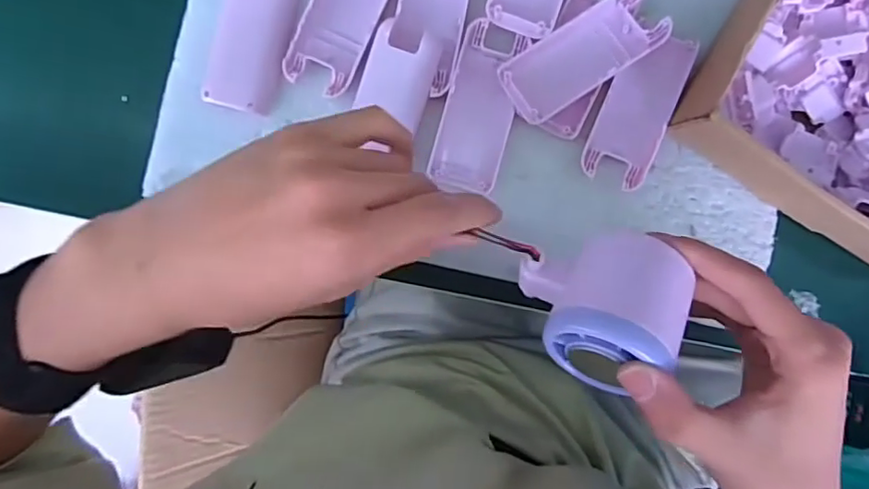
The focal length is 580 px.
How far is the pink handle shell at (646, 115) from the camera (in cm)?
37.3
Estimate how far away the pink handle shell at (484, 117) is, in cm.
37.1
